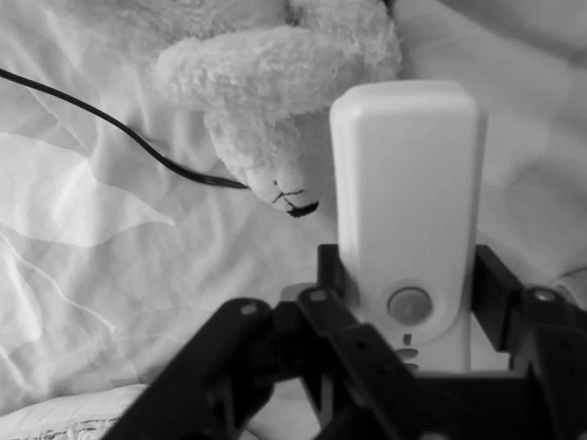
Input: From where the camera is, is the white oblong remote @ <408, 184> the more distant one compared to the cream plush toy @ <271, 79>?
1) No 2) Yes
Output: 1) No
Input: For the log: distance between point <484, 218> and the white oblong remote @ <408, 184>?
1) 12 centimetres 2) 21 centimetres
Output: 1) 12 centimetres
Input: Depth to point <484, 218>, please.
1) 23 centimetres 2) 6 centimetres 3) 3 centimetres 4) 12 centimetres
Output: 1) 23 centimetres
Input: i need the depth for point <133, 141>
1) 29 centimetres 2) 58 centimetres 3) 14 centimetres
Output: 1) 29 centimetres
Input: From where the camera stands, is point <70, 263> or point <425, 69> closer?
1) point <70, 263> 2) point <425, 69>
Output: 2) point <425, 69>
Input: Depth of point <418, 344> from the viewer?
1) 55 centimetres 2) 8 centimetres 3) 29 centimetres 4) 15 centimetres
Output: 4) 15 centimetres
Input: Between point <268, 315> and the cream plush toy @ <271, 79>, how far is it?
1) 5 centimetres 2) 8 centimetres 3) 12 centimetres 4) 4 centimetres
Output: 2) 8 centimetres
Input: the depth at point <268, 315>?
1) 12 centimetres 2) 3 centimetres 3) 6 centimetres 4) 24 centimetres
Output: 1) 12 centimetres
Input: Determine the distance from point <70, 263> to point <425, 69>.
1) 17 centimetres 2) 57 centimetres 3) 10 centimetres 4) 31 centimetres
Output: 4) 31 centimetres
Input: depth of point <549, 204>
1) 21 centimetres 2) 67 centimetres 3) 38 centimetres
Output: 1) 21 centimetres
